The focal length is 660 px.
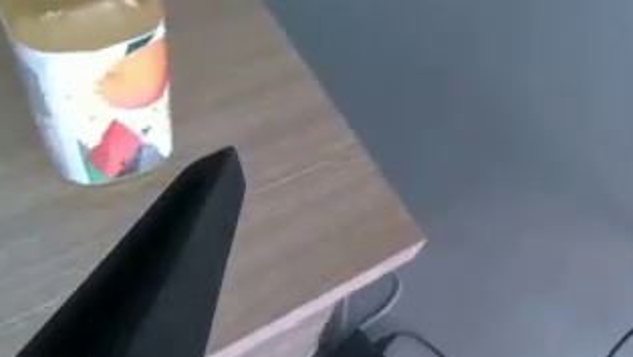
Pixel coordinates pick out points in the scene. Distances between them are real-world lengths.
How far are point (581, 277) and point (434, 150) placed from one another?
1.423 feet

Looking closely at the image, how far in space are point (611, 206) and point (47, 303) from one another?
140.4 cm

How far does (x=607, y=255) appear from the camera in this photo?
1417 millimetres

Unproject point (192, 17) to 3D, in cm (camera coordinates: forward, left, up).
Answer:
(47.2, 8.0, 10.9)

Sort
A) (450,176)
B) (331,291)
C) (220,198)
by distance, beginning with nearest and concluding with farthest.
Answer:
(220,198) → (331,291) → (450,176)

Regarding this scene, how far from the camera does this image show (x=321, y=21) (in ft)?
5.09

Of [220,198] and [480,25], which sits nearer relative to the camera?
[220,198]

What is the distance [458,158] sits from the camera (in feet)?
4.78

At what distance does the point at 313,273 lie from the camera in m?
0.40

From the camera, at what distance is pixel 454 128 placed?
149.2cm

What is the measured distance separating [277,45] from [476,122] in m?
1.11

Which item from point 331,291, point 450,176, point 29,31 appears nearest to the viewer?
point 29,31

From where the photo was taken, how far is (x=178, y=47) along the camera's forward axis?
0.46 m

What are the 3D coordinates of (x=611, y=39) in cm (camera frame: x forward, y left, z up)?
(176.3, -83.9, 40.2)

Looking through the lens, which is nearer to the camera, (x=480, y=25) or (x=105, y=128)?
(x=105, y=128)

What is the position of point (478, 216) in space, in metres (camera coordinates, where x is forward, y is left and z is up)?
(1.396, -0.355, -0.082)

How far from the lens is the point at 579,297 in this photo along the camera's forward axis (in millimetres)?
1351

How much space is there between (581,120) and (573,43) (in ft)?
0.84

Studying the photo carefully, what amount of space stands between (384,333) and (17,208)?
92.6 centimetres

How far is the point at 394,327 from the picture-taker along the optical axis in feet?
4.05

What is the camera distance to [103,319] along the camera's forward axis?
0.283 ft

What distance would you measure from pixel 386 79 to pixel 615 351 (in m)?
0.79

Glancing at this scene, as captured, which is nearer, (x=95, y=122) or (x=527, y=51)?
(x=95, y=122)
